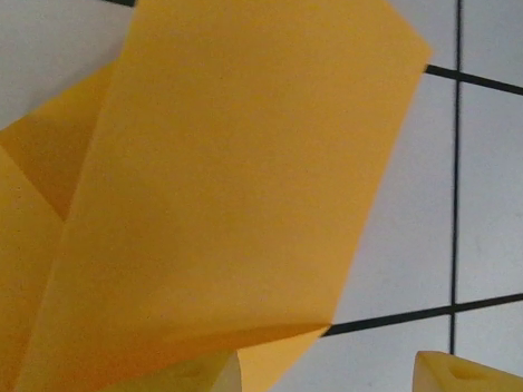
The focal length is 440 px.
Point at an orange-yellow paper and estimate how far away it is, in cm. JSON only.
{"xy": [195, 229], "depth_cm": 10.9}
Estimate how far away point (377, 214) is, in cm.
16.6
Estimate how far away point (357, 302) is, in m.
0.16
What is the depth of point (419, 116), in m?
0.18
